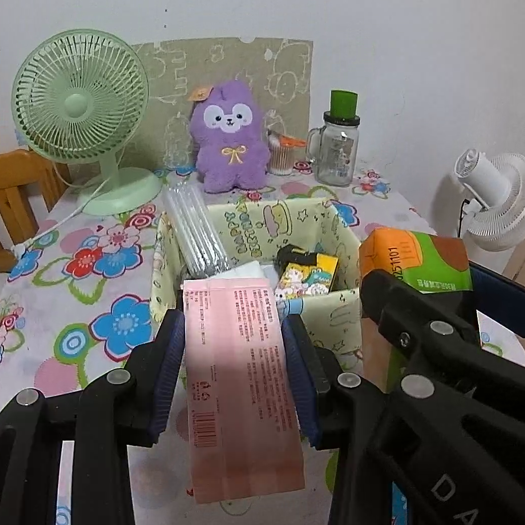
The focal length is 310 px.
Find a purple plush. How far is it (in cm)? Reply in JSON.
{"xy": [228, 122], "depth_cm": 53.9}
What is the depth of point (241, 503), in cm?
17.7
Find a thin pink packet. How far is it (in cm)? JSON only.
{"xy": [242, 417], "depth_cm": 9.5}
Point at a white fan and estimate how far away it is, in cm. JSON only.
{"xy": [483, 174], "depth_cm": 55.5}
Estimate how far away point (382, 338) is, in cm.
9.6
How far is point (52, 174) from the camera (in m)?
0.603
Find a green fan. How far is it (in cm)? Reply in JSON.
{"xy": [79, 97], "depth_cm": 35.9}
